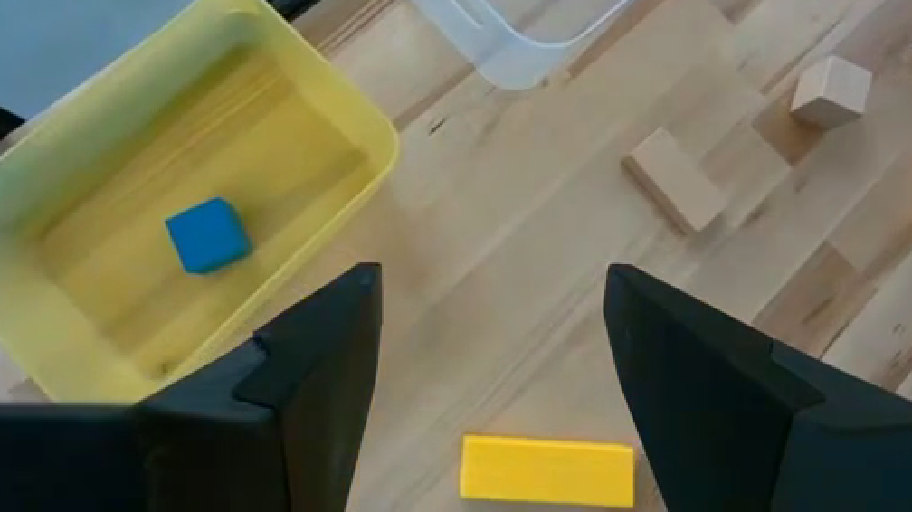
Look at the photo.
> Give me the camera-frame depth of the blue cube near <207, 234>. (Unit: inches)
Estimated at 11.6 inches.
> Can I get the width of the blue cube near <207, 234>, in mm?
That'd be about 34 millimeters.
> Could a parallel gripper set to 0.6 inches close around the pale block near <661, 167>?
no
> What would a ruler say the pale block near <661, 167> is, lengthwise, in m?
Around 0.060 meters, longest side.
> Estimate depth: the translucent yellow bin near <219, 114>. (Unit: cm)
It's roughly 33.6 centimeters from the lens.
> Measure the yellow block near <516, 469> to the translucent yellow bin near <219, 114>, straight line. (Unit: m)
Somewhere around 0.254 meters.
